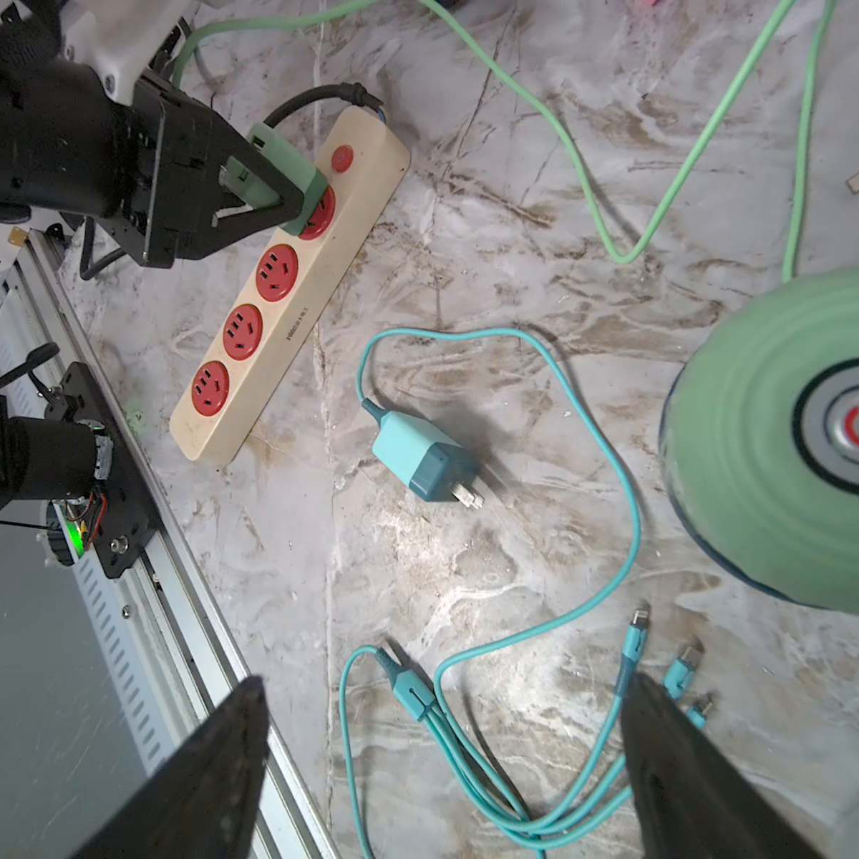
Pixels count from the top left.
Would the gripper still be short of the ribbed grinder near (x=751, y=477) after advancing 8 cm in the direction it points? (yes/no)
No.
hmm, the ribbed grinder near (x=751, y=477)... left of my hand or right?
Right.
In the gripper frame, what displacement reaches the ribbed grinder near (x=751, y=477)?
Right 7.2 cm / up 2.6 cm / forward 3.6 cm.
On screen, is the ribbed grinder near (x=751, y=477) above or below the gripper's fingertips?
Above.
